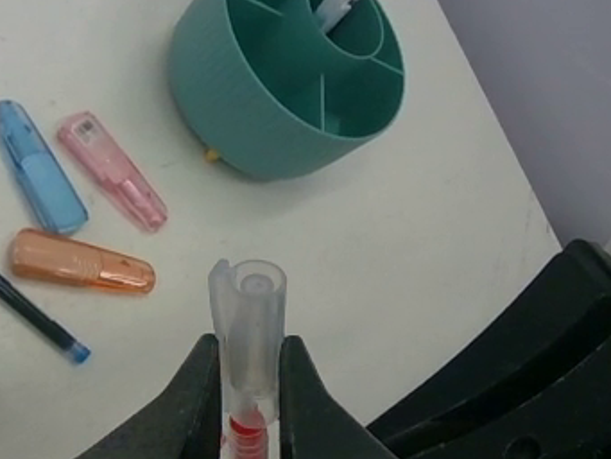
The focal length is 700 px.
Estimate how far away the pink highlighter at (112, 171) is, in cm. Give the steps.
True size ≈ 8.6 cm
Opposite edges: (68, 117), (158, 228)
Size in the image = sqrt((158 - 68)^2 + (228 - 117)^2) = 143 px
Distance = focal length * true size / size in the image = 700 * 8.6 / 143 = 42.1 cm
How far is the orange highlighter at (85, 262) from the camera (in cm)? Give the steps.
True size ≈ 8.4 cm
Opposite edges: (12, 250), (155, 275)
Size in the image = sqrt((155 - 12)^2 + (275 - 250)^2) = 145 px
Distance = focal length * true size / size in the image = 700 * 8.4 / 145 = 40.6 cm
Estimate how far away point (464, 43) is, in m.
0.768
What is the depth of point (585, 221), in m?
0.749
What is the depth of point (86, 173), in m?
0.429
